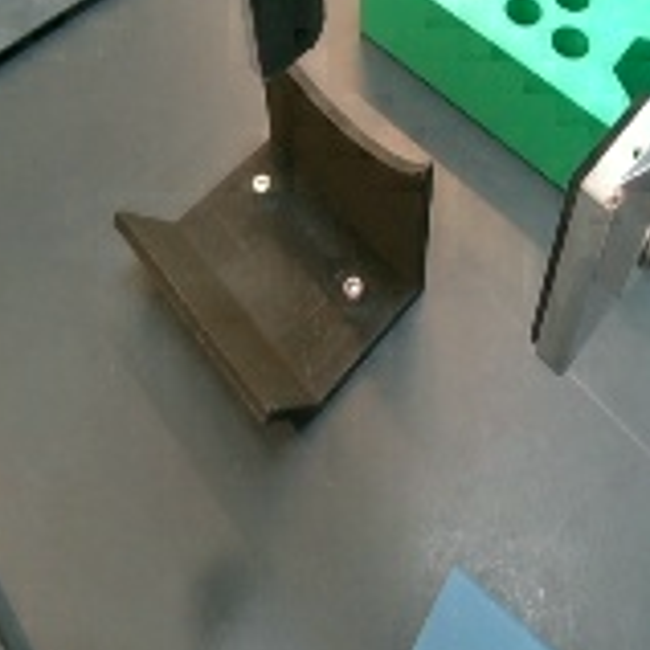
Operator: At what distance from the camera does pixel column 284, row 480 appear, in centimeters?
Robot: 30.4 cm
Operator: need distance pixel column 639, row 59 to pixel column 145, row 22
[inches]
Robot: 12.7 in
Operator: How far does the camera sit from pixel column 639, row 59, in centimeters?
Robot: 34.9 cm
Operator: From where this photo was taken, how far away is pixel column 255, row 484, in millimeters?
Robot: 304 mm
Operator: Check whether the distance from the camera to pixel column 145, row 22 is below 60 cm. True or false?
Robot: true
